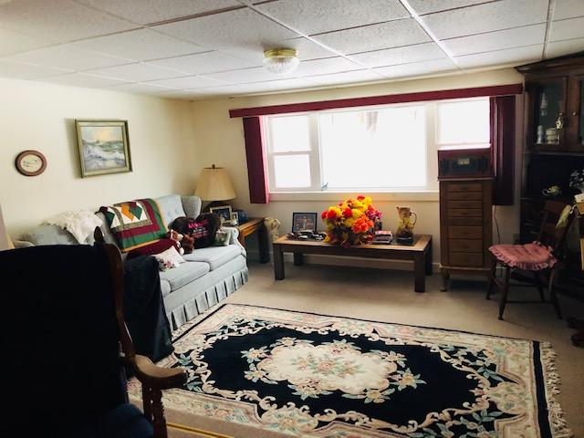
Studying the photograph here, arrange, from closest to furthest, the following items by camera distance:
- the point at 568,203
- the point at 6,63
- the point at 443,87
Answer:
the point at 6,63
the point at 568,203
the point at 443,87

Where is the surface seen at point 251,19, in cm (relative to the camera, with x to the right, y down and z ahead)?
(-20, -99, 221)

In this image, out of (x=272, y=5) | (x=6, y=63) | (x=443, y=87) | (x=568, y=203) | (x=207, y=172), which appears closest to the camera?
(x=272, y=5)

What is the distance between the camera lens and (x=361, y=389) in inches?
104

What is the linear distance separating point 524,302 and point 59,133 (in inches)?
162

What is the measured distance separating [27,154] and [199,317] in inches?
76.8

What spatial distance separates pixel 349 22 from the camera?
7.68 feet

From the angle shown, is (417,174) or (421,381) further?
(417,174)

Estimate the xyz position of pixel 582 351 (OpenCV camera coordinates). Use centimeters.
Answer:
(188, 86, 288)

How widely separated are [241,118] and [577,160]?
11.5ft

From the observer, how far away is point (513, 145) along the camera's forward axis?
4.16 metres

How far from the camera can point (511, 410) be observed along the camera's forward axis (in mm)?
2354

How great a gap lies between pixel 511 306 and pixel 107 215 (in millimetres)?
3617

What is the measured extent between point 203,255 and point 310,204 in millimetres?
1531

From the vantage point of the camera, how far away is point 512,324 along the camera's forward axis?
334 centimetres

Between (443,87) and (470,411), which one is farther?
(443,87)

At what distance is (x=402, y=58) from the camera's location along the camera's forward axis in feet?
11.3

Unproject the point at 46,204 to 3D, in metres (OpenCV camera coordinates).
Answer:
(-2.11, -0.12, 3.83)

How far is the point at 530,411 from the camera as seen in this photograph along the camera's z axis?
7.66 ft

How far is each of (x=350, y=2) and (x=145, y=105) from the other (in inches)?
135

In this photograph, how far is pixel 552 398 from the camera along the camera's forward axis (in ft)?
7.95

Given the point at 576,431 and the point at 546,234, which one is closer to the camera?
the point at 576,431

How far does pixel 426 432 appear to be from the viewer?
2.22 meters
